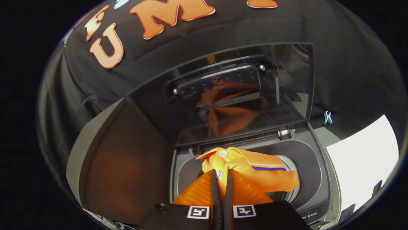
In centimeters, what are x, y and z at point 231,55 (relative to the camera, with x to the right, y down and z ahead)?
(4.1, -11.2, 18.2)

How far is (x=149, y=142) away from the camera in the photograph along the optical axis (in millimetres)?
298

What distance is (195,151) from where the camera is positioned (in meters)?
0.33

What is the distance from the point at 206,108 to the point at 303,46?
244 millimetres

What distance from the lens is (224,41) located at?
1.602ft

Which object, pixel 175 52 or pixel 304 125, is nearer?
pixel 304 125

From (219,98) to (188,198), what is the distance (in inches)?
7.89

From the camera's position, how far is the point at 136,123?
27.7cm

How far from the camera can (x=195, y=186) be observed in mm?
103

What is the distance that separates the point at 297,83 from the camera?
0.20 meters

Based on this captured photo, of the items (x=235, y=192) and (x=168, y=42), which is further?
(x=168, y=42)

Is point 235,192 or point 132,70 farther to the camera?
point 132,70

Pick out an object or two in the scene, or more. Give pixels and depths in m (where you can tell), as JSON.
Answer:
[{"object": "grey-brown panel", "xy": [120, 166]}, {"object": "dark washing machine", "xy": [312, 194]}, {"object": "orange shirt", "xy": [256, 168]}, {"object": "small pale blue clip", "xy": [327, 117], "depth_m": 0.742}]

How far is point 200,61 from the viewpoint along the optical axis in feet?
0.65

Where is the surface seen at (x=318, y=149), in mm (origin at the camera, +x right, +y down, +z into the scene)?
(265, 93, 193)

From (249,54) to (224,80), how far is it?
6.8cm

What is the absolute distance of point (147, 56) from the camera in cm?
55.7

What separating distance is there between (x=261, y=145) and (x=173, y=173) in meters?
0.24
